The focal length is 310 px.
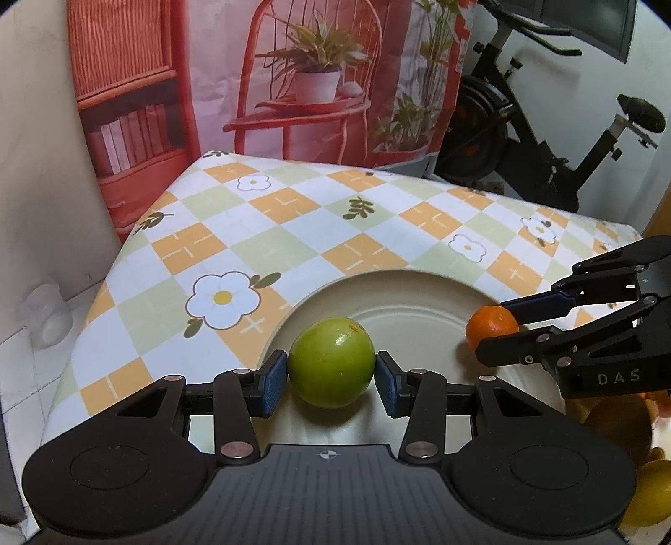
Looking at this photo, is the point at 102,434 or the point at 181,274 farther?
the point at 181,274

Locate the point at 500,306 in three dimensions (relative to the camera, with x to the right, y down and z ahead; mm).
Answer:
(113, 15, 185)

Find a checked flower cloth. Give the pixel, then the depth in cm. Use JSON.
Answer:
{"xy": [293, 234], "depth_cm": 28.4}

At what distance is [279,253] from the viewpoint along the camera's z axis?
266mm

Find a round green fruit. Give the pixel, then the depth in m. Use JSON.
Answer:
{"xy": [331, 368], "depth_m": 0.139}

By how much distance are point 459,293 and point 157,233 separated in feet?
0.902

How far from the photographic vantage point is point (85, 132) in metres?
0.376

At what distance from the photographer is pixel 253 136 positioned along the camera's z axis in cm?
64.6

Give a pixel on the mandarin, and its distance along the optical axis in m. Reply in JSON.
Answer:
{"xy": [490, 326], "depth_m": 0.175}

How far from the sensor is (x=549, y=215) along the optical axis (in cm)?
38.8

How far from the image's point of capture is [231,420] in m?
0.072

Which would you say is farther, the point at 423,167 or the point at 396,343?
the point at 423,167

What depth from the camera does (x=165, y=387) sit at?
88mm

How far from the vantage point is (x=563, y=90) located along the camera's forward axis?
0.903 metres

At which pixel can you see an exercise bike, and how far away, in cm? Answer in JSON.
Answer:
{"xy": [532, 162], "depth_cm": 99.8}

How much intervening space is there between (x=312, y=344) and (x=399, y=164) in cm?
109.1

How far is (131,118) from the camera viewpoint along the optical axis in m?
0.414

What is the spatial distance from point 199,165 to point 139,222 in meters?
0.126

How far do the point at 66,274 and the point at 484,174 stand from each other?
165.1 centimetres

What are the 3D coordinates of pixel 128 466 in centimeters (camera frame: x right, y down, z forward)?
(-4.1, 3.7, 4.6)

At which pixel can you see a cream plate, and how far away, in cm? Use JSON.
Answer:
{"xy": [420, 294], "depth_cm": 22.2}

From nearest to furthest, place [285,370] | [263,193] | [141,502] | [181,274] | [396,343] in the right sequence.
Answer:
[141,502]
[285,370]
[396,343]
[181,274]
[263,193]
